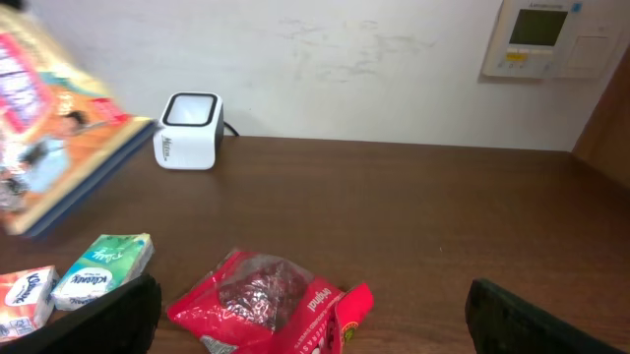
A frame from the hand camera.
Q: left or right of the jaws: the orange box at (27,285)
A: left
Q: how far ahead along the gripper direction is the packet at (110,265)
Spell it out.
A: fifteen centimetres
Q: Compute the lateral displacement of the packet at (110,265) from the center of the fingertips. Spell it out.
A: eighteen centimetres left
